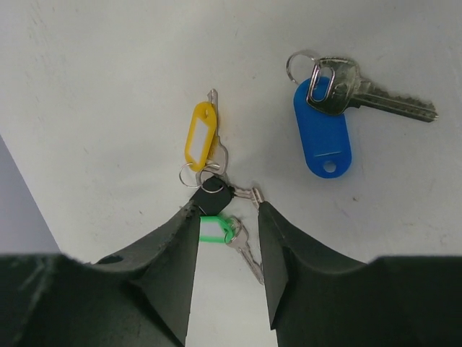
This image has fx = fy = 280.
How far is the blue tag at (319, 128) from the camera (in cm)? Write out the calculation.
True size ~ 2.1 cm
Opposite edges: (300, 133), (345, 123)
Apparent size = sqrt((345 - 300)**2 + (133 - 123)**2) = 46 px
Depth = focal length * true size / apparent size = 280 * 2.1 / 46 = 12.8 cm
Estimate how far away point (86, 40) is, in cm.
22.5
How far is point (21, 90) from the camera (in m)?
0.33
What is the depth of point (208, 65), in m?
0.16
